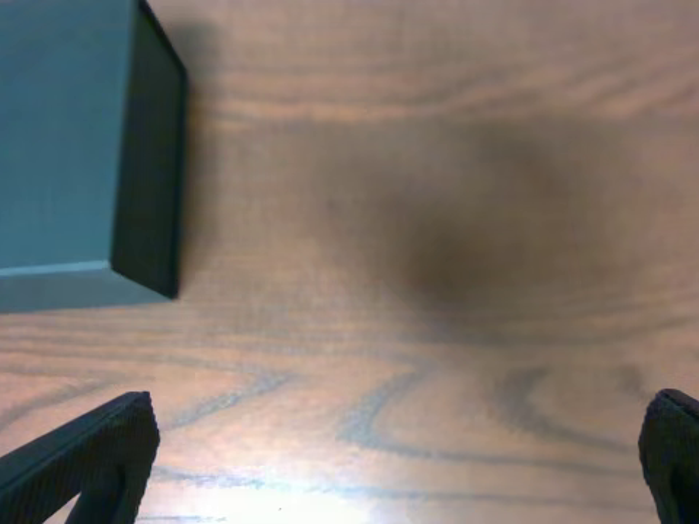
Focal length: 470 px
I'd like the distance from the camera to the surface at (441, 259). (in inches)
About 12.4 in from the camera.
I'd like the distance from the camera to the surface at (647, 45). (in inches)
About 13.8 in from the camera.
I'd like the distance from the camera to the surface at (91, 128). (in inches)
About 10.4 in from the camera.
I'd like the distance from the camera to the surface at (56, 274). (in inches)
About 9.7 in from the camera.
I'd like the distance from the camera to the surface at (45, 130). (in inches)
About 10.5 in from the camera.
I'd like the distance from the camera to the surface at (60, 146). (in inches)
About 10.3 in from the camera.
